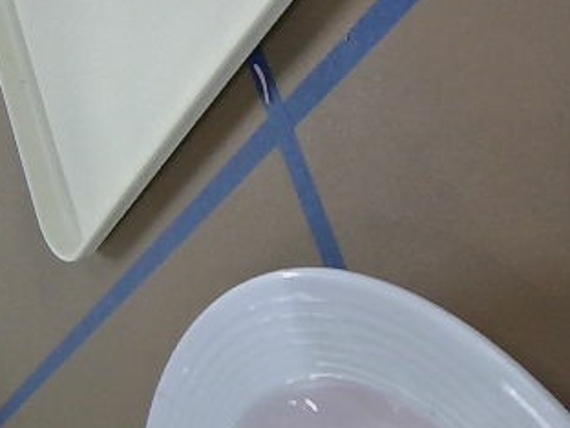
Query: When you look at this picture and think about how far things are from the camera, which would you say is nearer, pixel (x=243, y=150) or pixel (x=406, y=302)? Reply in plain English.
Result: I'd say pixel (x=406, y=302).
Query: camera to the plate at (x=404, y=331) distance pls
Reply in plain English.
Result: The plate at (x=404, y=331) sits about 18.5 centimetres away.
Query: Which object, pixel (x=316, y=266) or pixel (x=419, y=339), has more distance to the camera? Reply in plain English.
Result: Pixel (x=316, y=266) is farther.
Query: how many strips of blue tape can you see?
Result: Two
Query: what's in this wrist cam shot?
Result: Part of a white bowl-like dish and the corner of a pale tray-like item on a brown surface marked with crossing strips of blue tape.
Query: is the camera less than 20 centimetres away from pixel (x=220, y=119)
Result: Nope
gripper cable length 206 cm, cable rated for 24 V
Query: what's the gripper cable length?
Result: 206 cm
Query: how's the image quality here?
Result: It's a bit soft and low-res, but the main shapes are clear.
